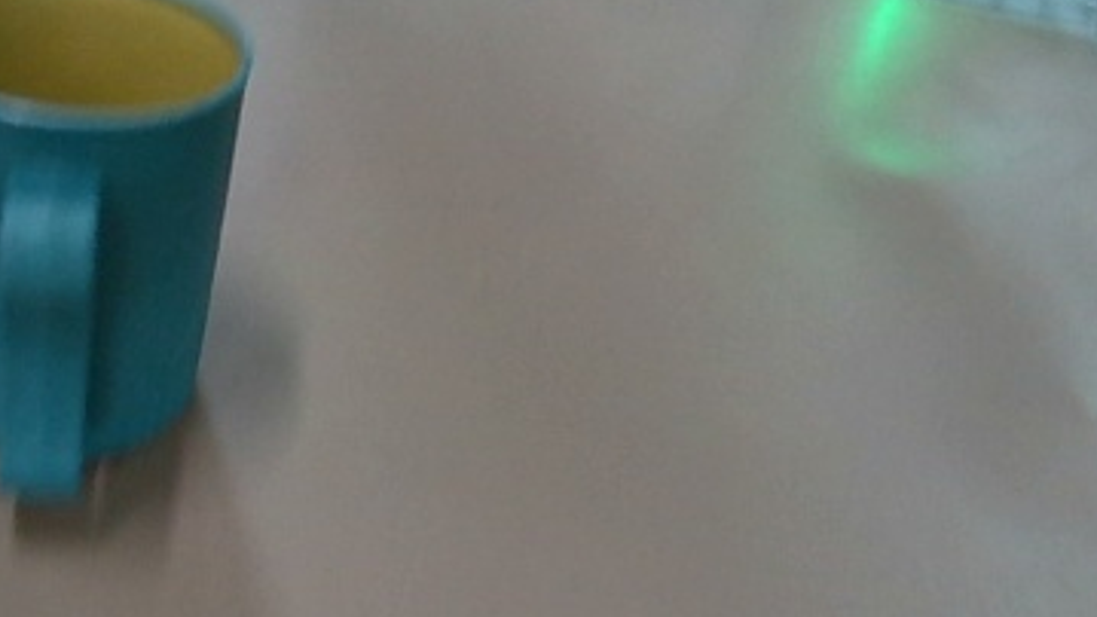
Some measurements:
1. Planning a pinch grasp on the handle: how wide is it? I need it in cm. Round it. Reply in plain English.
To grasp the handle, the gripper must open about 2cm.
